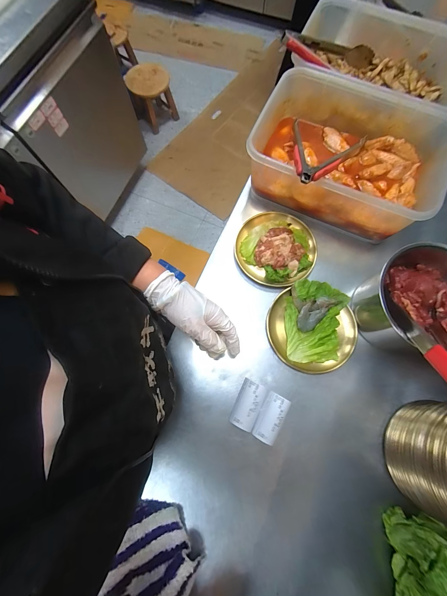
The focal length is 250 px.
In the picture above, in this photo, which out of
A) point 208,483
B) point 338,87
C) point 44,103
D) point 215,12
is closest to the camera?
point 208,483

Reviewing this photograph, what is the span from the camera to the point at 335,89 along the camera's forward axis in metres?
0.51

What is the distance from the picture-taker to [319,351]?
46.5 centimetres

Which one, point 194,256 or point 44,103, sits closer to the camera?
point 44,103

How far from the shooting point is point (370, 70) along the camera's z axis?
1.991 ft

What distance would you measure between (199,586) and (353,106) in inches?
35.62

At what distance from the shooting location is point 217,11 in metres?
1.65

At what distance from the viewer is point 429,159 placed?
499mm

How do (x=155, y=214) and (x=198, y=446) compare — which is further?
(x=155, y=214)

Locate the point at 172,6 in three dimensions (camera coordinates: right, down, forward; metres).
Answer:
(-0.335, -1.920, 1.674)

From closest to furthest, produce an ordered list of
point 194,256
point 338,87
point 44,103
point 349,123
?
point 338,87 → point 349,123 → point 44,103 → point 194,256

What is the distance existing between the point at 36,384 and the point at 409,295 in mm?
523

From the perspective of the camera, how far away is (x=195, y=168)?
1518mm

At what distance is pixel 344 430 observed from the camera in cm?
44.1

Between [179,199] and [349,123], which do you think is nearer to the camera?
[349,123]

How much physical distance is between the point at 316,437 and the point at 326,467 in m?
0.05

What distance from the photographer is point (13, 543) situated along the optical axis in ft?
0.42

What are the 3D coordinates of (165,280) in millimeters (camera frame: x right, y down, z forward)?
(-75, -24, 333)

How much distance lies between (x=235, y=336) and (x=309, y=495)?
290 millimetres

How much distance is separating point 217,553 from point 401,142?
0.82 m

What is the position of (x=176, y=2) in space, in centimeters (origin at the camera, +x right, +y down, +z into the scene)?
(-30.9, -194.7, 167.6)

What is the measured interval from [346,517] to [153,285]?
475mm

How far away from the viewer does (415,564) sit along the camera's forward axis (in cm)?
36.2
